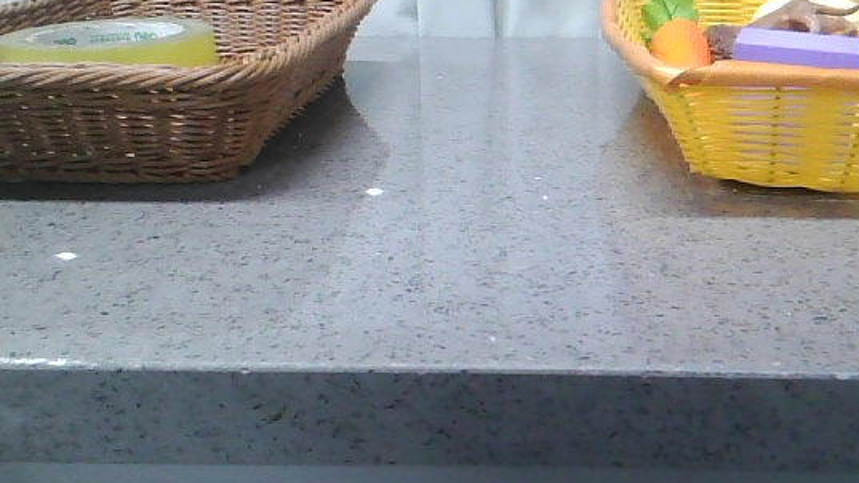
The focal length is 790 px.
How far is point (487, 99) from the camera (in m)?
0.88
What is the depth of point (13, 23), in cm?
53.3
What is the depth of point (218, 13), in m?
0.66
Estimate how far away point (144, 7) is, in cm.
65.7
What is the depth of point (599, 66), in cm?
85.8
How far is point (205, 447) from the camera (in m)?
0.27
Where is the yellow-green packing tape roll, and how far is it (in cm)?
(75, 42), 46.9 cm
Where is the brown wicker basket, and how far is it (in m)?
(277, 40), 0.657 m
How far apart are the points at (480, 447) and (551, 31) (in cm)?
65.6
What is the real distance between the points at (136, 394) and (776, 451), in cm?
21.1
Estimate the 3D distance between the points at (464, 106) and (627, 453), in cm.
64.8
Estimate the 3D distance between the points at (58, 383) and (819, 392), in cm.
24.6
